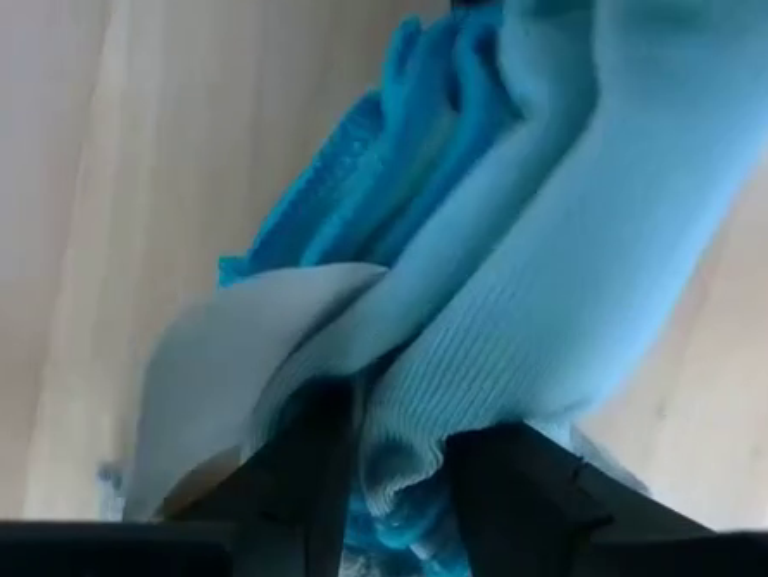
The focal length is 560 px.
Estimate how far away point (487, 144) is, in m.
0.091
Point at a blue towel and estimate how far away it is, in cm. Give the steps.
Pixel: (506, 325)
Opposite edges: (384, 124), (663, 319)
Apparent size = √((663 − 384)² + (319 − 124)²) = 340 px
Physical size ≈ 5.5 cm
Depth = focal length × physical size / apparent size = 560 × 5.5 / 340 = 9.1 cm
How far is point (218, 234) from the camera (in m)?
0.101
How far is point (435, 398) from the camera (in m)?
0.084
